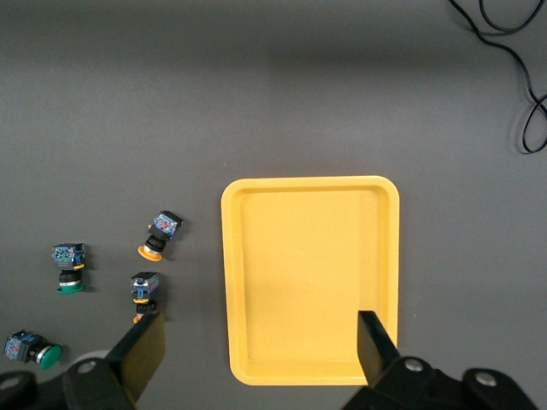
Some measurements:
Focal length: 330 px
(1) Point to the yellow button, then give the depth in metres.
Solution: I don't see a yellow button.
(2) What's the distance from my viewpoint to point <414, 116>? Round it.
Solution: Looking through the camera, point <414, 116> is about 0.50 m away.
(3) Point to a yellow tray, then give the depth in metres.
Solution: <311, 278>, 0.54 m
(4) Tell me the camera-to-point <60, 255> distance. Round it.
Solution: In this image, the depth of point <60, 255> is roughly 0.53 m.
